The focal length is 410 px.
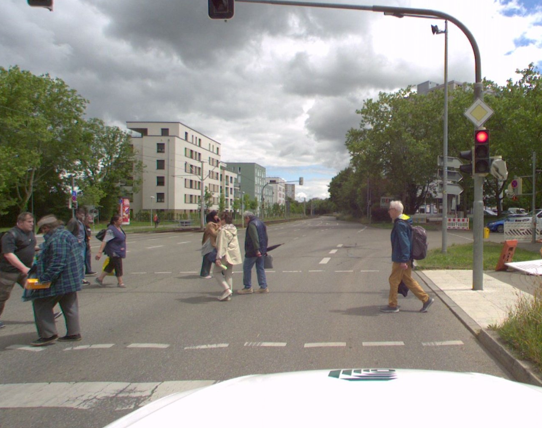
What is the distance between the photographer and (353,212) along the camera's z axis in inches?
3035

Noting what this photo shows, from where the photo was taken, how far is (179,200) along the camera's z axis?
7873cm

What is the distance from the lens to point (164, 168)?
7689 cm

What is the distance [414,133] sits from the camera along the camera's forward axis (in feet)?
140

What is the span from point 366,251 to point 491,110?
9.51 meters

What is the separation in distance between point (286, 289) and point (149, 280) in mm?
3657

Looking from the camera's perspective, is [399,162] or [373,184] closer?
[399,162]

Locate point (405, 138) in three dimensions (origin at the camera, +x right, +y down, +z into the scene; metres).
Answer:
(13.66, -7.50, 39.59)

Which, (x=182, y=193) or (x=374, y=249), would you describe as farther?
(x=182, y=193)

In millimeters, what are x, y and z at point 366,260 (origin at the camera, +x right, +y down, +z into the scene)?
(3152, 1499, 12965)

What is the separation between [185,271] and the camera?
38.7ft

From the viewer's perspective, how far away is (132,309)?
24.3 feet

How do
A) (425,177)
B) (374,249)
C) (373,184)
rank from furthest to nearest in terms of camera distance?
(373,184) → (425,177) → (374,249)

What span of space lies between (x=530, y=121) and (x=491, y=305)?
95.0 ft

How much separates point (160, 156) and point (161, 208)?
8766 mm

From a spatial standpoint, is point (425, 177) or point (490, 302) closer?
point (490, 302)

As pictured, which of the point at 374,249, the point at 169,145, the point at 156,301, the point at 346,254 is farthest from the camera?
the point at 169,145

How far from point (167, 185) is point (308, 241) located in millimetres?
57774

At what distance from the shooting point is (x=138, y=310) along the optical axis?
737 cm

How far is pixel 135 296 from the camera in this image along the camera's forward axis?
337 inches

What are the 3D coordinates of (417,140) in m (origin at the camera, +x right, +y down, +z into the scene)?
(16.90, -8.39, 44.66)

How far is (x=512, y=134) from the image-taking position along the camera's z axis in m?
30.8

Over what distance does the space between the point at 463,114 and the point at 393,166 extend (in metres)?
39.9
